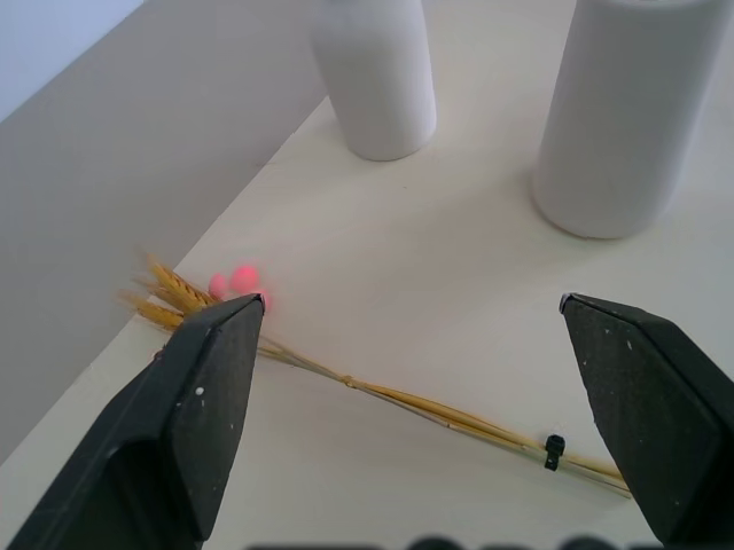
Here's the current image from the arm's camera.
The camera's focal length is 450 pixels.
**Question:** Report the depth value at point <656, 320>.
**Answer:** It's roughly 7.7 centimeters from the lens.

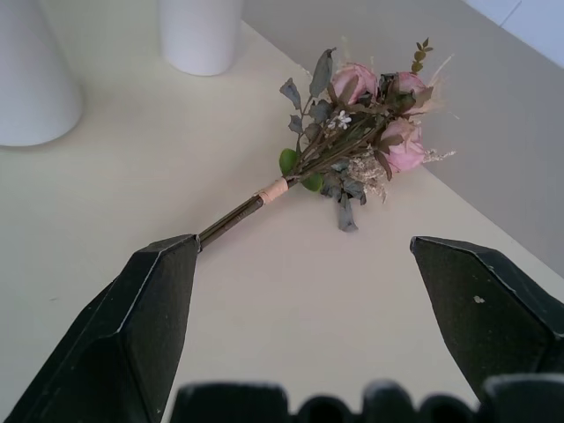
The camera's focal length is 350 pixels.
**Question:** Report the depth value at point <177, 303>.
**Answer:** It's roughly 8.4 centimeters from the lens.

